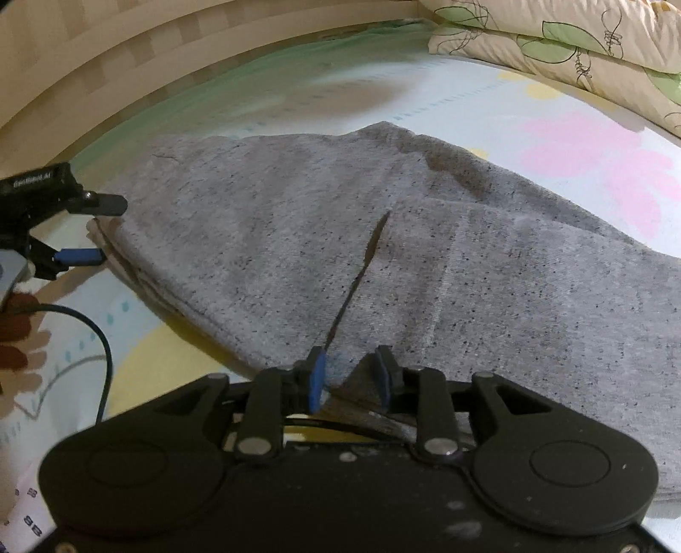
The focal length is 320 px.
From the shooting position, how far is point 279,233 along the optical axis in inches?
7.11

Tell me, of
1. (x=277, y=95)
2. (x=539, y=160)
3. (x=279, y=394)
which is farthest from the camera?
(x=277, y=95)

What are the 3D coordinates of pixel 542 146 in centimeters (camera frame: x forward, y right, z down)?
(25.9, 20.0, -13.9)

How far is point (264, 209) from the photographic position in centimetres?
19.5

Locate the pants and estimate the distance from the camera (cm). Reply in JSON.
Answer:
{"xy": [383, 255], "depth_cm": 15.6}

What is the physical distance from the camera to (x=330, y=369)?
0.420 ft

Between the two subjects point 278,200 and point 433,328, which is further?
point 278,200

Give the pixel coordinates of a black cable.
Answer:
(102, 340)

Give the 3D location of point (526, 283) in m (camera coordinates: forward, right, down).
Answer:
(0.134, 0.086, 0.001)

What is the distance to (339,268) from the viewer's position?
16.0 cm

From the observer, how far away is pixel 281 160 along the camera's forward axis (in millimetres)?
226

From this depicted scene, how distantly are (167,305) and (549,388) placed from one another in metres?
0.209

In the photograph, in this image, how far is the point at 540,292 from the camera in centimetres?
13.1

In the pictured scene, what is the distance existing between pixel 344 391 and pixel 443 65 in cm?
60.3

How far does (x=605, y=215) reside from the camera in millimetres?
191

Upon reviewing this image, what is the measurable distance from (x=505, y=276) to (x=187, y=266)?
0.178 meters

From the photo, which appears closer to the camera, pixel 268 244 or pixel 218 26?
pixel 268 244

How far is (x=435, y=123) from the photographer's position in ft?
0.998

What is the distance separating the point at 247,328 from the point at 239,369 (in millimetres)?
21
